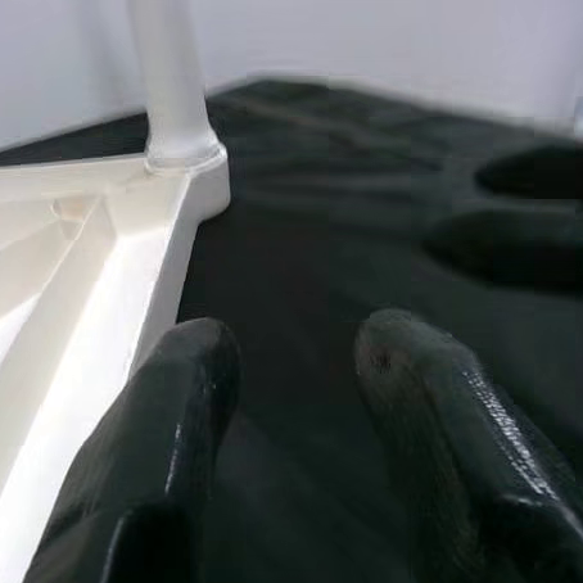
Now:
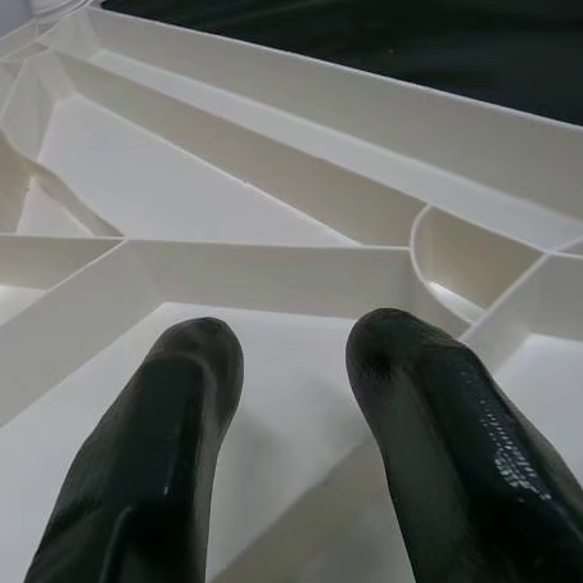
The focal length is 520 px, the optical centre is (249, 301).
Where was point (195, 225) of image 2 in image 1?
hidden
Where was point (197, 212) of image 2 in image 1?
hidden
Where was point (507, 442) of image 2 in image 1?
on the gripper
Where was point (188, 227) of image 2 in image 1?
hidden
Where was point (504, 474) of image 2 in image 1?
on the gripper
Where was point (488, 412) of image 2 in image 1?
on the gripper
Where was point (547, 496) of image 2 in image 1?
on the gripper
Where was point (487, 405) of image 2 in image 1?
on the gripper
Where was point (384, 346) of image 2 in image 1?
on the gripper
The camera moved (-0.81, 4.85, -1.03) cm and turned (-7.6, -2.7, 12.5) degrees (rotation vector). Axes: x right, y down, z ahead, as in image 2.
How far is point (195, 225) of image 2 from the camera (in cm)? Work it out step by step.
In image 1: hidden, so can't triangulate
Estimated depth ≈ 20.7 cm
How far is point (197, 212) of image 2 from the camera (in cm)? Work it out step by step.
In image 1: hidden, so can't triangulate
Estimated depth ≈ 21.2 cm
